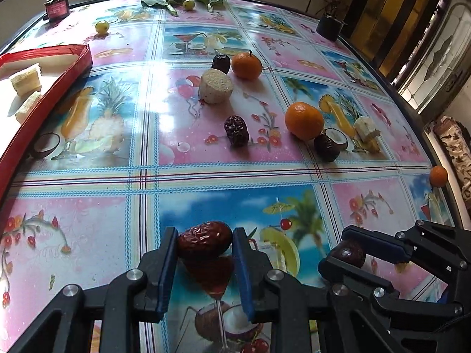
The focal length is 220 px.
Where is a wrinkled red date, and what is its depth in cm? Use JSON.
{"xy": [206, 240], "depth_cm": 10.7}
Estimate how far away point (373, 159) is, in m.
0.192
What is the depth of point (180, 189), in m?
0.147
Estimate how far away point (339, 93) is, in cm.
24.6
